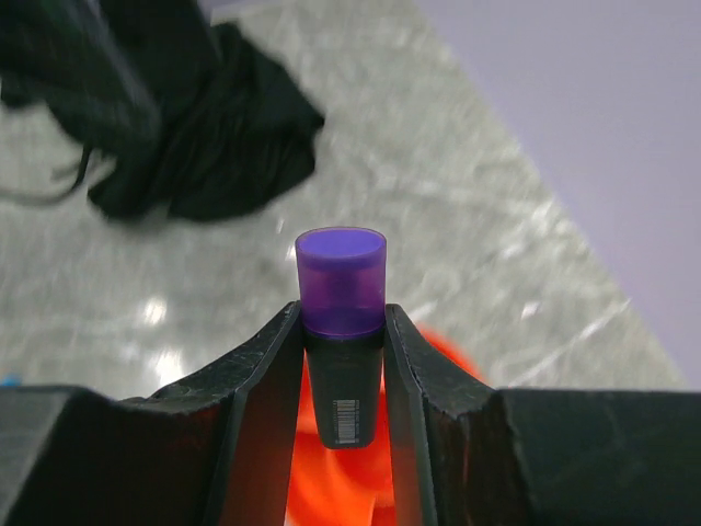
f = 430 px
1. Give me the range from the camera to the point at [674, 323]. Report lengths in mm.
Approx. 380mm
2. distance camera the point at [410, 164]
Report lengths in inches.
Approx. 18.3in
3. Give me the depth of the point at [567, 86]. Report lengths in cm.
Approx. 45.6cm
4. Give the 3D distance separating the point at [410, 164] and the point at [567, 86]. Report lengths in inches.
Approx. 7.4in
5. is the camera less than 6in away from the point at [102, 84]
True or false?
False
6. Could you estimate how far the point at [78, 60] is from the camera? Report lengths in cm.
Approx. 18.2cm
